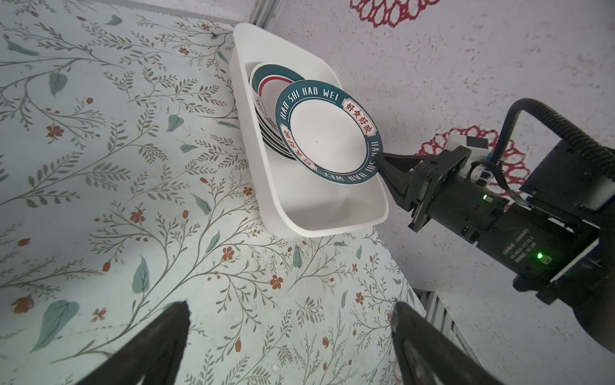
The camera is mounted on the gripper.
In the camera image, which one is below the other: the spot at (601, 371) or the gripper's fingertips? the spot at (601, 371)
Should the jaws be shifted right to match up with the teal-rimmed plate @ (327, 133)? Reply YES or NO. YES
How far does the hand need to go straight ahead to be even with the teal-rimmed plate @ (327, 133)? 0.28 meters
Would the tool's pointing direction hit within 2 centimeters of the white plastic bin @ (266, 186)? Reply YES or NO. NO
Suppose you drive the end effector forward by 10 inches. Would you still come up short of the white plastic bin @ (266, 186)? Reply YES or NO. NO
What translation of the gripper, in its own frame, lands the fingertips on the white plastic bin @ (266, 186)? left 0.03 meters, then down 0.03 meters, then forward 0.18 meters
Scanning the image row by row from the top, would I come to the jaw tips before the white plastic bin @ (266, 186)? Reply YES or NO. NO
